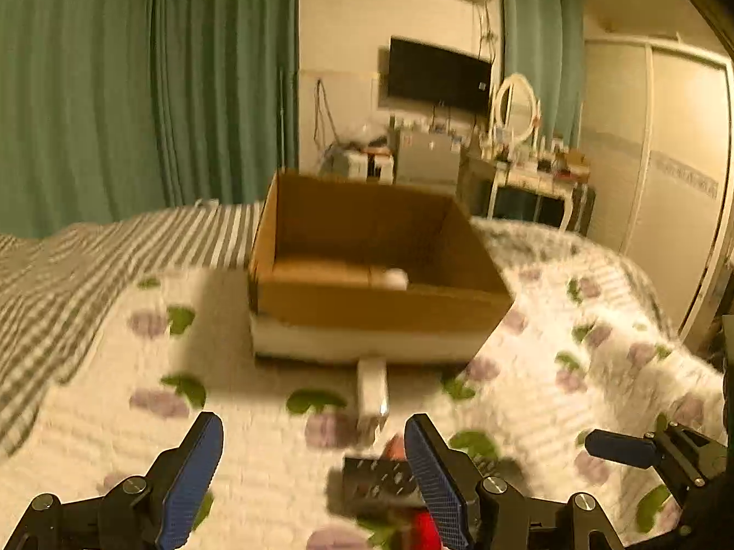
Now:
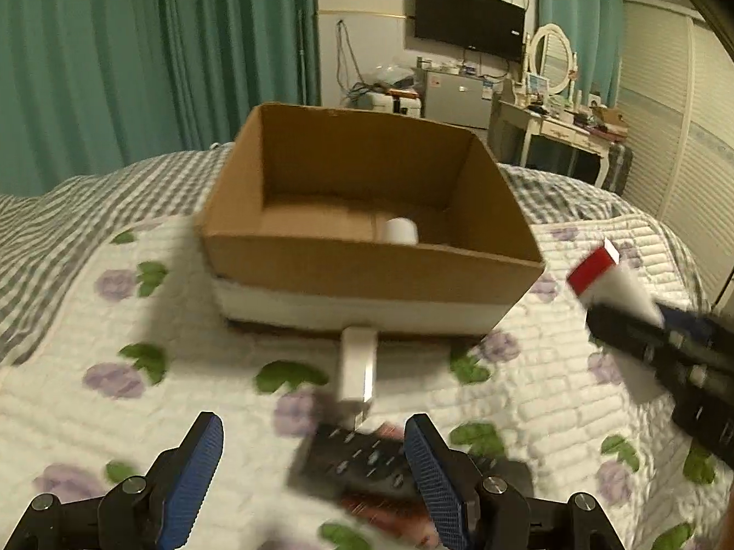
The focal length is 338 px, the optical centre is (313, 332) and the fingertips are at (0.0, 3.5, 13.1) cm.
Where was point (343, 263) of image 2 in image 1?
[359, 305]
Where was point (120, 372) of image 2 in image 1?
[164, 397]
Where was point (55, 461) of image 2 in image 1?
[114, 470]
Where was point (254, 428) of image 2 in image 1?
[290, 444]
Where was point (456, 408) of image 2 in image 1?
[451, 420]
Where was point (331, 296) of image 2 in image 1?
[347, 331]
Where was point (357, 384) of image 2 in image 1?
[373, 401]
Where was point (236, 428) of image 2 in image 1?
[275, 444]
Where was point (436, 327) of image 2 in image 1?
[430, 356]
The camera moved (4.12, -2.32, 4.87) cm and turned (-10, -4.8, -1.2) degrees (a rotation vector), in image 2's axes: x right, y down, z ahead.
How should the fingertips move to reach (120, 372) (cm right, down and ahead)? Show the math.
Same point in image 1: (164, 397)
Lens distortion: too large to triangulate
Depth ≈ 21.8 cm
Right of the camera ≈ -14.1 cm
Down from the camera ≈ 2.9 cm
From the fingertips = (right, down, depth) - fingertips = (-14.1, 2.9, 21.8) - (0.0, 3.5, 13.1) = (-14.1, -0.6, 8.7) cm
Between the fingers? no
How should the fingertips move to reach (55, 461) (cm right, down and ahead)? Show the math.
Same point in image 1: (114, 470)
Lens distortion: too large to triangulate
Depth ≈ 14.4 cm
Right of the camera ≈ -15.1 cm
Down from the camera ≈ 7.6 cm
From the fingertips = (right, down, depth) - fingertips = (-15.1, 7.6, 14.4) - (0.0, 3.5, 13.1) = (-15.1, 4.1, 1.3) cm
Between the fingers? no
